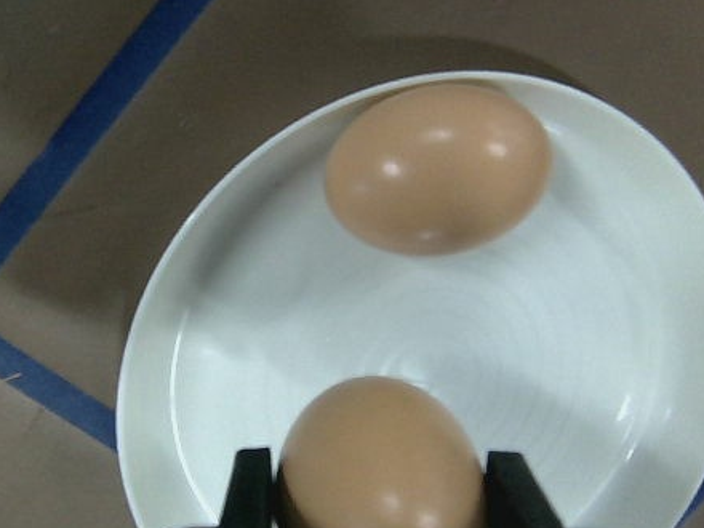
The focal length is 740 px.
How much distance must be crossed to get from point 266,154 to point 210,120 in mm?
21

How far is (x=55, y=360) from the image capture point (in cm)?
20.4

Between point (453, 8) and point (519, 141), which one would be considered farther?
point (453, 8)

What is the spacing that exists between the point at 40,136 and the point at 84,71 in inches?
0.81

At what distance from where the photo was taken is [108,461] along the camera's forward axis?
215mm

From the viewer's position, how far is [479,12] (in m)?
0.208

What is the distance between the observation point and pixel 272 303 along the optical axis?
0.209 meters

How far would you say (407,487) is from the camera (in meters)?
0.133

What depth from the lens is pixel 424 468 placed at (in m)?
0.137

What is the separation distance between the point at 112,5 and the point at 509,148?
106 mm

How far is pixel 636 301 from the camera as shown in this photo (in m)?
0.239

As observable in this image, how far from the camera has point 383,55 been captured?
0.672ft

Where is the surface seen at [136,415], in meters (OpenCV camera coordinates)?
(-0.058, 0.041, 0.198)

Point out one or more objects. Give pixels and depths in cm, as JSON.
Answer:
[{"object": "round white plate", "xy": [687, 352], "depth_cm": 24.1}, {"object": "brown egg", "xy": [383, 503], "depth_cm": 13.2}]

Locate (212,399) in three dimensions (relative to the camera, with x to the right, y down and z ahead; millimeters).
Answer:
(-40, 39, 212)

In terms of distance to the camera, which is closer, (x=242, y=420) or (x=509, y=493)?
(x=509, y=493)

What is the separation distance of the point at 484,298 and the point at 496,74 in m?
0.068

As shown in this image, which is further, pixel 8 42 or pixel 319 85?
pixel 319 85
